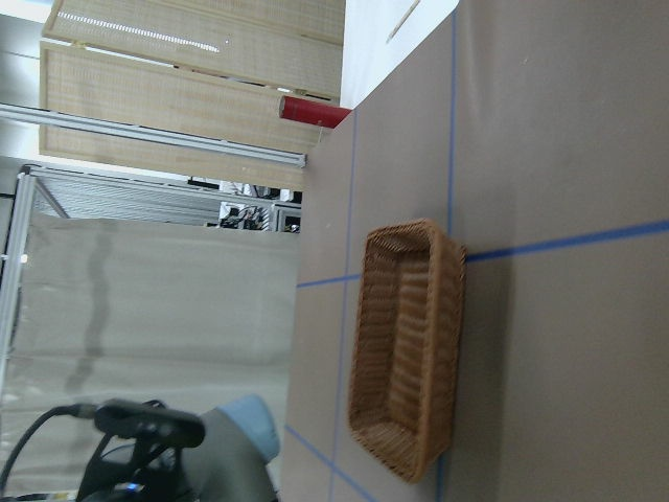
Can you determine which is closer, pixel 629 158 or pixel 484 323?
pixel 629 158

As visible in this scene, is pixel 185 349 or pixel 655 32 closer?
pixel 655 32

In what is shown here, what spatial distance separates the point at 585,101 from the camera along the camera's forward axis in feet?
1.648

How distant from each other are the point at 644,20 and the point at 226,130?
6.441 ft

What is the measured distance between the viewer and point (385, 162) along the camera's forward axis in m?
0.899

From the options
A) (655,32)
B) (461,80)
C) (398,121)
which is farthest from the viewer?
(398,121)

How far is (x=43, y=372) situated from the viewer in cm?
171.1

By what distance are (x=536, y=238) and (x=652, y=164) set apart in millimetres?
141

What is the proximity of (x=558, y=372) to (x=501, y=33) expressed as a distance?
43.9 cm

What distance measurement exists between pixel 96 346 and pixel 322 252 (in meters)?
1.159

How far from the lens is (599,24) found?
0.499 m

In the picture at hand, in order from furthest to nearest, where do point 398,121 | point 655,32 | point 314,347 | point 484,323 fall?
point 314,347 → point 398,121 → point 484,323 → point 655,32

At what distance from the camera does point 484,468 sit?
1.839 ft

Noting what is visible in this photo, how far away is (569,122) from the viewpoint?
0.520 metres

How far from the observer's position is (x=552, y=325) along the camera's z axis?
0.504 meters

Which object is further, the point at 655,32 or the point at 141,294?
the point at 141,294

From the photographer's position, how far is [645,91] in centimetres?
44.3

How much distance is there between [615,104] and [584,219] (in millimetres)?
115

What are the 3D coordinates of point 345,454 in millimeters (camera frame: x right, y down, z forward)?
(20, 376, 883)

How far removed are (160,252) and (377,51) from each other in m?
1.130

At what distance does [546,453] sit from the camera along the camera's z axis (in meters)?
0.488

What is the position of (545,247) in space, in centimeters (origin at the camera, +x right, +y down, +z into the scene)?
(23.0, -0.2, 52.7)

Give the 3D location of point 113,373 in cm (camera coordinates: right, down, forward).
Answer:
(-82.2, 46.3, 178.9)
